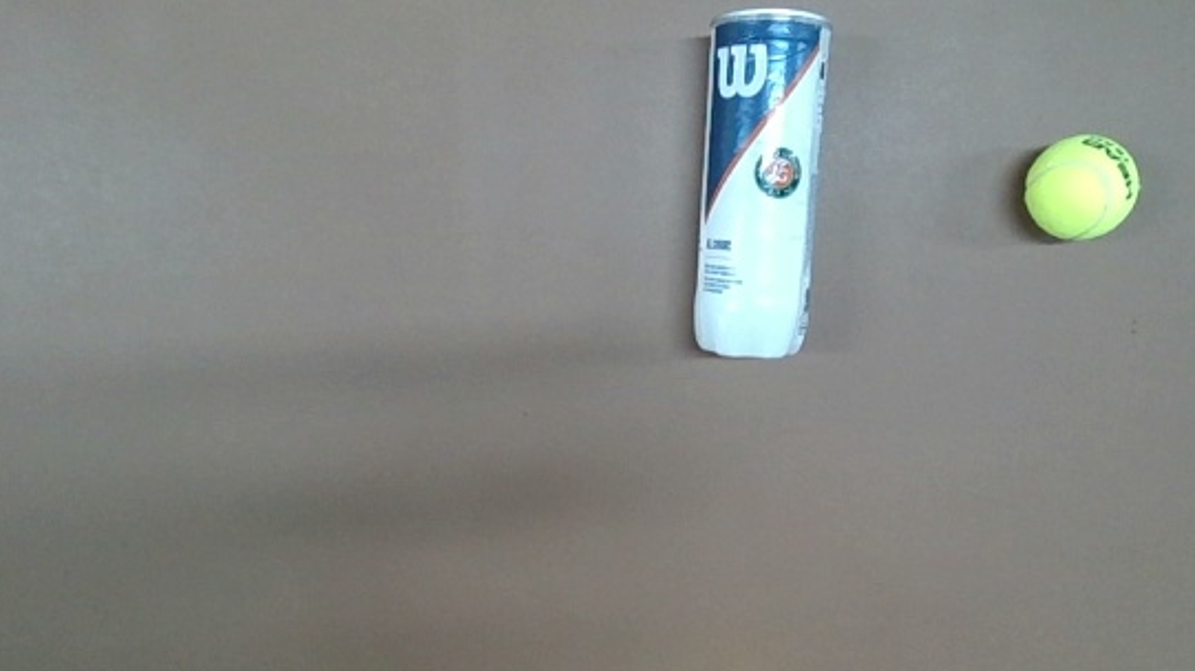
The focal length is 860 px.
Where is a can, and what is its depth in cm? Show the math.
Pixel: (767, 60)
Endpoints: (751, 355), (771, 9)
Span in pixels = √((771 − 751)² + (355 − 9)²) = 347 px
Actual span ≈ 20.8 cm
Depth = focal length × actual span / span in pixels = 860 × 20.8 / 347 = 51.6 cm
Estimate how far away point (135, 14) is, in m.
0.577
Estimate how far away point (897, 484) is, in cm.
63.2
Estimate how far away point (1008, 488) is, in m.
0.631
